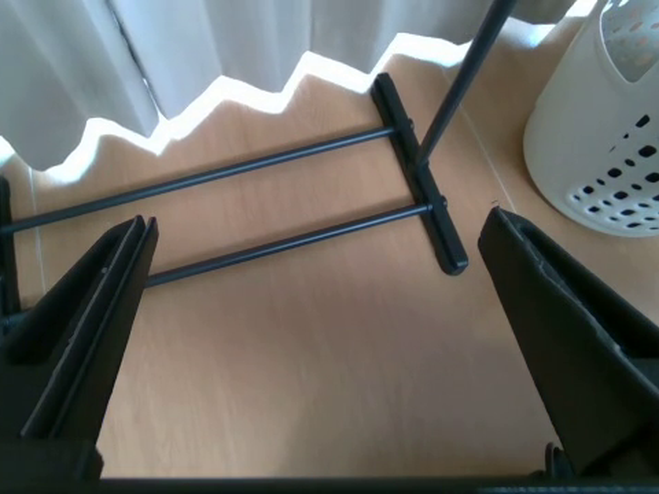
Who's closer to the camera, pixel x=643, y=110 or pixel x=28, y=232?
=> pixel x=643, y=110
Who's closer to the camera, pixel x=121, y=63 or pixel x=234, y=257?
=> pixel x=121, y=63
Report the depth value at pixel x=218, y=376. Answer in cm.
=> 70.2 centimetres
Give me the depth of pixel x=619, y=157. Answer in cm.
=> 63.7 centimetres
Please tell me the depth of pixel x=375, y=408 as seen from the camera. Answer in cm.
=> 70.4 centimetres
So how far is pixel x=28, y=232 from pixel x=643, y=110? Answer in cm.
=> 93.0 centimetres
